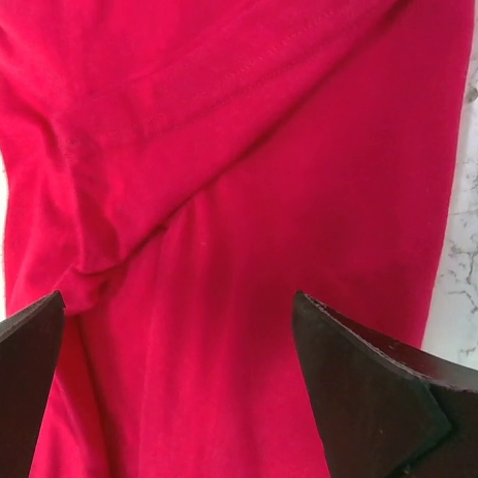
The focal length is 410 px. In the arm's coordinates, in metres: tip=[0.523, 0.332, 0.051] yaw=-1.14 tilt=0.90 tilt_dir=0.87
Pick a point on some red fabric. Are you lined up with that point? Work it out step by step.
Red fabric: at (217, 157)
Where the gripper would land if lowered vertically: (203, 293)
Gap right in the picture ~ 0.007 m
Gap up in the picture ~ 0.055 m
Picture right, in the arm's axes = (cos(yaw), sin(yaw)) = (cos(-1.14), sin(-1.14)) = (0.418, -0.909)
Picture up, in the arm's axes = (-sin(yaw), cos(yaw)) = (0.909, 0.418)
Move = gap right * picture right + gap up * picture up = 0.007 * (0.418, -0.909) + 0.055 * (0.909, 0.418) = (0.053, 0.017) m
New position = tip + move = (0.523, 0.332) + (0.053, 0.017) = (0.576, 0.349) m
Length of the move = sqrt(0.053**2 + 0.017**2) = 0.056 m
Lined up (within 0.02 m)? 0.056 >= 0.02, so no
